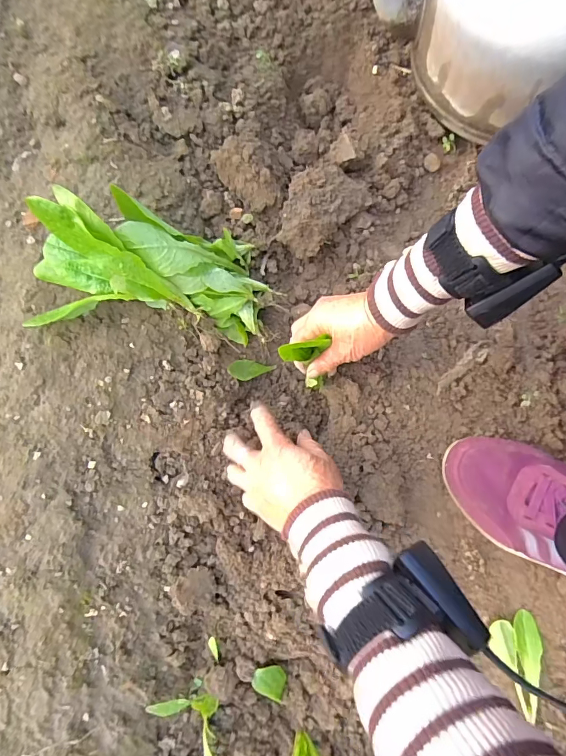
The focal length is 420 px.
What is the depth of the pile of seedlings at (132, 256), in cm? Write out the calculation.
Opposite edges: (34, 270), (270, 290)
Physical size ≈ 23.4 cm
Size in pixels = √((270 − 34)² + (290 − 270)²) = 237 px
Distance from the camera = focal length × physical size ÷ size in pixels = 420 × 23.4 ÷ 237 = 41.5 cm
